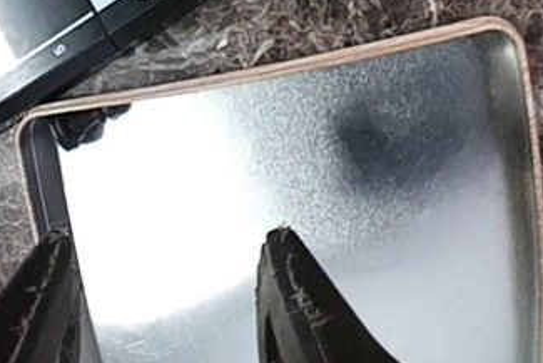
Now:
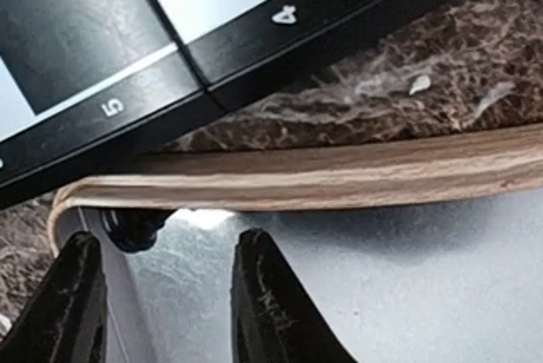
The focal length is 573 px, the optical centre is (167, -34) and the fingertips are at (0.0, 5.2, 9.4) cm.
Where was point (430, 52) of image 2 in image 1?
[225, 25]
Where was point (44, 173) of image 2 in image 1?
[18, 97]
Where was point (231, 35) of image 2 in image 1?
[119, 7]
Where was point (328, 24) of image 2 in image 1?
out of view
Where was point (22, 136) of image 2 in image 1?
[7, 75]
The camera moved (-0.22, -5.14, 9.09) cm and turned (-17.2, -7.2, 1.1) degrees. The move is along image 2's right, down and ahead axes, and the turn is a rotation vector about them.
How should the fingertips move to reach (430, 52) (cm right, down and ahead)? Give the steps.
Same point in image 1: (225, 25)
Lens distortion: noticeable, but triangulation still works here
Corrected for the turn = (225, 25) rotated by (17.2, 7.2, -1.1) degrees = (301, -151)
Parallax in y = -151 - 52 = -203 px
Pixels from centre = -151 - (-34) = -117 px
Depth = (focal length * move down - pixels from centre * move ahead) / parallax = (573 * (-5.14) - (-117) * 9.09) / (-203) = (-2945.22 - (-1063.53)) / (-203) = -1881.69 / (-203) = 9.3 cm
Right of the camera ≈ 4.6 cm
Down from the camera ≈ 1.5 cm
Offset = (right, down, depth) - fingertips = (4.6, 1.5, 9.3) - (0.0, 5.2, 9.4) = (4.6, -3.7, -0.1) cm
Would the fingertips close on that exact spot? no
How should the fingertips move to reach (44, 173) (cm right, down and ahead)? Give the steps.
Same point in image 1: (18, 97)
Lens distortion: noticeable, but triangulation still works here
Corrected for the turn = (18, 97) rotated by (17.2, 7.2, -1.1) degrees = (97, -76)
Parallax in y = -76 - 173 = -249 px
Pixels from centre = -76 - (-34) = -42 px
Depth = (focal length * move down - pixels from centre * move ahead) / parallax = (573 * (-5.14) - (-42) * 9.09) / (-249) = (-2945.22 - (-381.78)) / (-249) = -2563.44 / (-249) = 10.3 cm
Right of the camera ≈ -2.3 cm
Down from the camera ≈ 3.9 cm
Offset = (right, down, depth) - fingertips = (-2.3, 3.9, 10.3) - (0.0, 5.2, 9.4) = (-2.3, -1.3, 0.9) cm
Would the fingertips close on that exact spot? maybe
